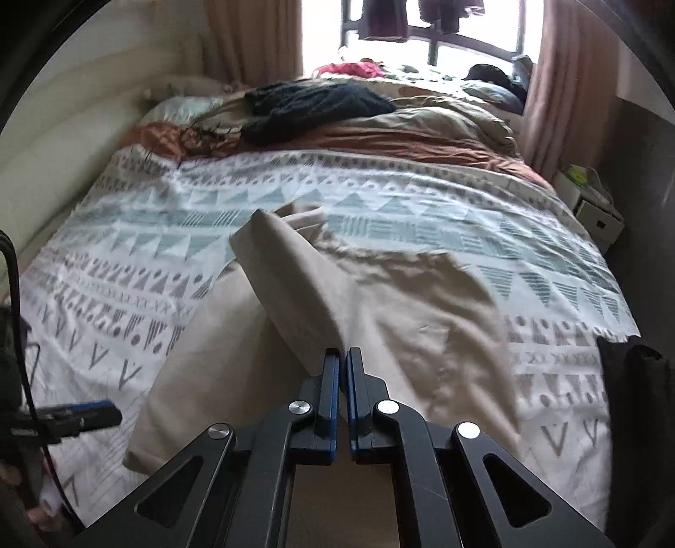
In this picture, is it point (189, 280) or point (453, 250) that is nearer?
point (189, 280)

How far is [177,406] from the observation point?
0.540 feet

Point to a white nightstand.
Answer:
[591,202]

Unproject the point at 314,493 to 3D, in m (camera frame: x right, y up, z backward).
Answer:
(-0.018, -0.141, -0.141)

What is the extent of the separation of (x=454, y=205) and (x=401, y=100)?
0.803 m

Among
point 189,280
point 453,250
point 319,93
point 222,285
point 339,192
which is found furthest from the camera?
point 319,93

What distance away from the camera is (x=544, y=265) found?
36.9 centimetres

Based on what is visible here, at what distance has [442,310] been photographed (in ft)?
0.825

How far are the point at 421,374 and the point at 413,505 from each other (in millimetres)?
184

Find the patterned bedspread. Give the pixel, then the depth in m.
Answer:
(380,202), 0.480 m

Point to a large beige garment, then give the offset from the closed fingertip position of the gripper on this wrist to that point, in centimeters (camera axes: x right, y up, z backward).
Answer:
[262, 358], offset (-6.4, -1.9, -7.1)

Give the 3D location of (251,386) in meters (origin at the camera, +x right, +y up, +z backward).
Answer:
(-0.068, -0.074, -0.184)

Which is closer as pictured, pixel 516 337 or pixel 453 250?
pixel 516 337

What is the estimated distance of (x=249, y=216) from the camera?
1.441 feet

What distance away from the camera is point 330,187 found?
0.520 metres

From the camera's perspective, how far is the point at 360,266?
1.023 feet

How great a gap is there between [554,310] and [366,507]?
0.372 metres

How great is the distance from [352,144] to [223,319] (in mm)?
653

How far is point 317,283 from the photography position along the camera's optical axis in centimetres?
14.5

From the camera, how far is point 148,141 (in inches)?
25.51
